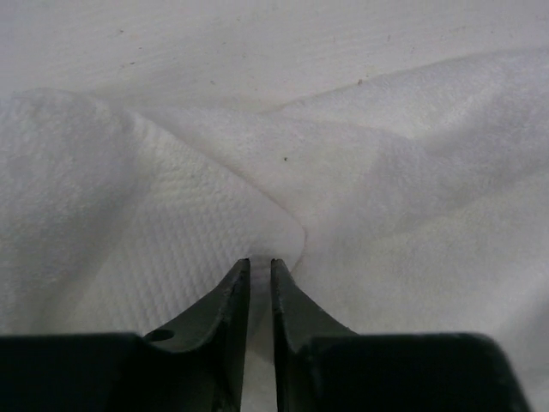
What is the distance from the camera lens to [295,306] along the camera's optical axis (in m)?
0.092

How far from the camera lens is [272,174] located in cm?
16.8

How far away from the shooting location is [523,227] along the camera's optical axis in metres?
0.172

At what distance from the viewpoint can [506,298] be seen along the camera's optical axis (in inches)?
6.83

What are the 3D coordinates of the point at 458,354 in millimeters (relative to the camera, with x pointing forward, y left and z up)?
(33, -18, -14)

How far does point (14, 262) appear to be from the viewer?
0.434 feet

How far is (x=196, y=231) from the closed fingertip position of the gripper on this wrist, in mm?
35

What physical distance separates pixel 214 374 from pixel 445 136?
16.1 cm

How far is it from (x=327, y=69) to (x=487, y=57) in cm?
8.1

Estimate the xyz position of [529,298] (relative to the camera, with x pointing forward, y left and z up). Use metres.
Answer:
(0.172, -0.130, -0.047)

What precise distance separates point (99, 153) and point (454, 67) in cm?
17.6

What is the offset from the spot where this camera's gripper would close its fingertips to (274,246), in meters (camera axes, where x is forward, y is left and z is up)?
(0.015, -0.005, 0.006)

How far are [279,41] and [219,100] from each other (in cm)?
4.4

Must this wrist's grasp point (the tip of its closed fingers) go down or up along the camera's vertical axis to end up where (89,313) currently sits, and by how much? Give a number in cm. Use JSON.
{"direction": "down", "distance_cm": 2.5}

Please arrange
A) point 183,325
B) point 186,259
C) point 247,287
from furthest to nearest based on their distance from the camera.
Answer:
point 186,259 > point 247,287 > point 183,325

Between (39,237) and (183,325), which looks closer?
(183,325)

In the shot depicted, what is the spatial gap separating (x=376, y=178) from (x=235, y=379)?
4.59 inches

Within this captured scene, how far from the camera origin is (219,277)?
15.9cm

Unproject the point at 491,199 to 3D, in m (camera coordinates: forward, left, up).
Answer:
(0.172, -0.110, 0.005)

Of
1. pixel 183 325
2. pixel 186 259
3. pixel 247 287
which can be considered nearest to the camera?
pixel 183 325

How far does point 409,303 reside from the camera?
17.2cm

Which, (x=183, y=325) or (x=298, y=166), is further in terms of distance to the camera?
(x=298, y=166)

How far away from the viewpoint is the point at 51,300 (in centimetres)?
14.9

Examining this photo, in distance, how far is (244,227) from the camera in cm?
16.0

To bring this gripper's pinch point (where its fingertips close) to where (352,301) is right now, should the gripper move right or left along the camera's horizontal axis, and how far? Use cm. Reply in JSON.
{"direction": "right", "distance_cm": 4.5}

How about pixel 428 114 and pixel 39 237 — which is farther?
pixel 428 114

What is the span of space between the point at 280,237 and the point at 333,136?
58mm
